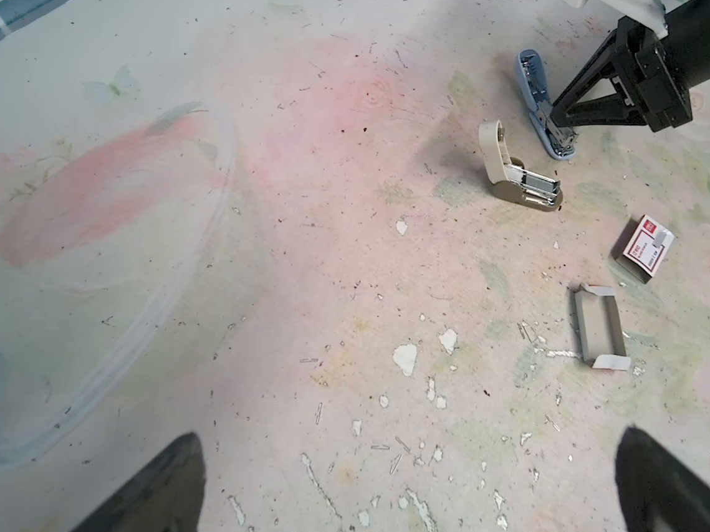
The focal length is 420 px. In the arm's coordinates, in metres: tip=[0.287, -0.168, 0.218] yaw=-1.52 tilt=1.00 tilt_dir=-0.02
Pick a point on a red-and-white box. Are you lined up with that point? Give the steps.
Red-and-white box: at (649, 243)
Going straight down, the gripper lands at: (362, 466)
Gap right in the image ≈ 0.243 m
Gap up in the image ≈ 0.157 m
Image right, in the arm's axes = (cos(yaw), sin(yaw)) = (cos(-1.52), sin(-1.52)) = (0.051, -0.999)
Image up, in the arm's axes = (-sin(yaw), cos(yaw)) = (0.999, 0.051)
Move = gap right · image right + gap up · image up = 0.243 · (0.051, -0.999) + 0.157 · (0.999, 0.051) = (0.169, -0.235) m
Goal = tip + move = (0.287, -0.168) + (0.169, -0.235) = (0.456, -0.403) m
Distance to move = √(0.169² + (-0.235)²) = 0.289 m
Lined up (within 0.02 m)? 0.289 ≥ 0.02, so no
